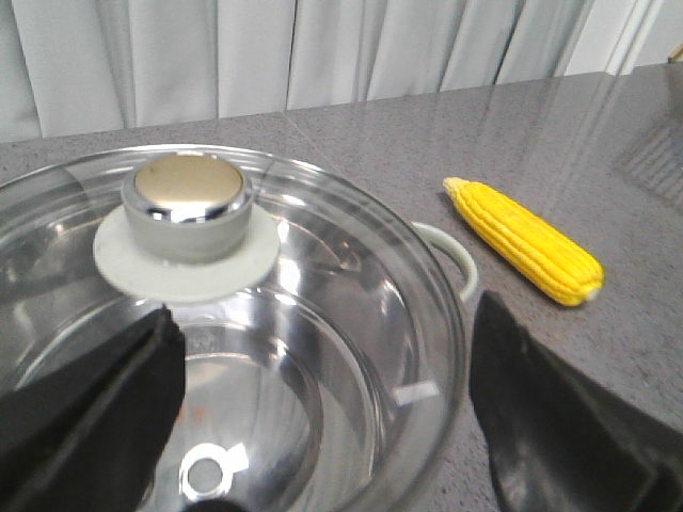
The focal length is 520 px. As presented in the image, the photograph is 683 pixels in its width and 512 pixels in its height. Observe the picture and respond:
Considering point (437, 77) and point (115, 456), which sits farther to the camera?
point (437, 77)

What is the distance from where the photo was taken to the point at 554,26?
0.86 metres

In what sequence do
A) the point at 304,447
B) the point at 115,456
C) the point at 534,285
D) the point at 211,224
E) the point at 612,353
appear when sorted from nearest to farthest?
the point at 115,456 < the point at 211,224 < the point at 304,447 < the point at 612,353 < the point at 534,285

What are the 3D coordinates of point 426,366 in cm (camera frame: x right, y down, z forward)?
(3.5, 5.7, 22.1)

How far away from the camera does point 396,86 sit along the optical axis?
0.77 metres

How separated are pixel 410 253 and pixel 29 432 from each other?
0.710ft

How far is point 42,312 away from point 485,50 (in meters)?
0.73

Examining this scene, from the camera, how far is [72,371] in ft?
0.27

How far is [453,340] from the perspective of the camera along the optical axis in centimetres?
22.3

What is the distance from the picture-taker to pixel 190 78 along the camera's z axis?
0.60 m

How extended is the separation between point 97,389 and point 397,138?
2.021 ft

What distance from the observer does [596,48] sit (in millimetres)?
953

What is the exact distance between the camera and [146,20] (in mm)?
533

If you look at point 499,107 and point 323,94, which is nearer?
point 323,94

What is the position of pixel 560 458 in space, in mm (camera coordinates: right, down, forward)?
(33, 35, 81)

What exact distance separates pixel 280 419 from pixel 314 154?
0.36m

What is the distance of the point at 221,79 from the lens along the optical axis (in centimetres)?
62.1

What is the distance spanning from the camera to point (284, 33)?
24.43 inches

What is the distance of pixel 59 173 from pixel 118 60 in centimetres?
31.9

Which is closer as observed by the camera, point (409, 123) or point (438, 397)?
point (438, 397)

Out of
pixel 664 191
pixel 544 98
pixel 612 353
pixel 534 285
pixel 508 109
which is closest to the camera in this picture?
pixel 612 353

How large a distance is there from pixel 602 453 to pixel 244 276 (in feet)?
0.47

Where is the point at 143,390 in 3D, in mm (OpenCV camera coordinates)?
(-34, 27, 91)
